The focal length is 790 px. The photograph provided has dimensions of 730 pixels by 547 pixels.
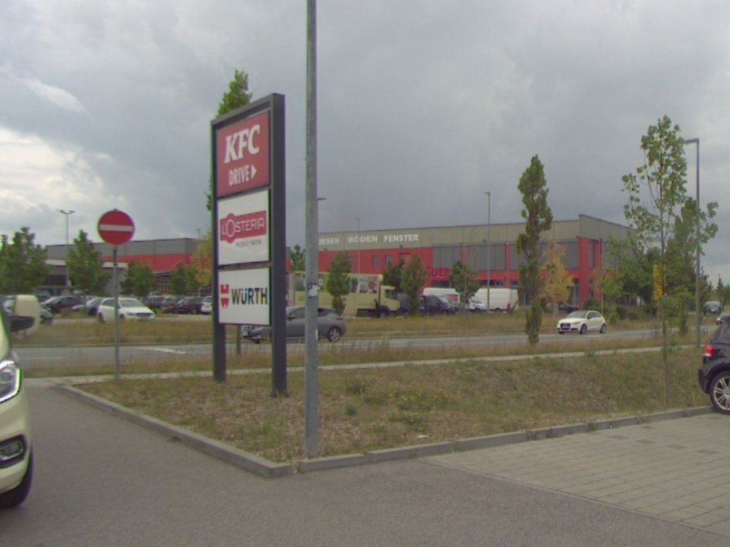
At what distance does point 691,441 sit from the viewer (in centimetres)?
825

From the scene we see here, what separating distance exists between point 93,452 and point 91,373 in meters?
9.94

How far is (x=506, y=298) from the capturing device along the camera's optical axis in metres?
72.2

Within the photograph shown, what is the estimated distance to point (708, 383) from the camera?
1102cm

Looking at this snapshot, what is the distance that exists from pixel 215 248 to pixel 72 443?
19.6 ft

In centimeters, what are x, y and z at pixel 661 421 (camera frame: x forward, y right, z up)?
(975, 384, -185)

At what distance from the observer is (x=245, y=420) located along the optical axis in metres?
9.95

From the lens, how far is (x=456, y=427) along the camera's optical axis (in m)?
9.26

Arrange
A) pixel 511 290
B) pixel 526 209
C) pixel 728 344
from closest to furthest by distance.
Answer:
pixel 728 344
pixel 526 209
pixel 511 290

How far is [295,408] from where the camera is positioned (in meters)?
11.0

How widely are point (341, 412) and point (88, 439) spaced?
3112 mm

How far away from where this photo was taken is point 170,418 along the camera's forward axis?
10281 millimetres

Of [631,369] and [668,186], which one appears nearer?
[668,186]

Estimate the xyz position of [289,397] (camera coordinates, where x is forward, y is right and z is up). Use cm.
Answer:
(1184, -107, -175)

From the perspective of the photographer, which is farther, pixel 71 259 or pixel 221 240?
pixel 71 259

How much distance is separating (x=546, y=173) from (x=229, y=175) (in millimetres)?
16023

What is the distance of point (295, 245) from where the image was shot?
235 ft

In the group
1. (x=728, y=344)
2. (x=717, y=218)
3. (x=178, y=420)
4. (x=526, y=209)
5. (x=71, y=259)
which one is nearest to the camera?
(x=178, y=420)

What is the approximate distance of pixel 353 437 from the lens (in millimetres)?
8707

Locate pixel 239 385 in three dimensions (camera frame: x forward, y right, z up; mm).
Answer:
(13273, -1977, -1766)

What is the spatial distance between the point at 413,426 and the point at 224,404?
315 centimetres

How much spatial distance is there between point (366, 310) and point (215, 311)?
4580cm

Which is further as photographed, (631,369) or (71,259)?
(71,259)
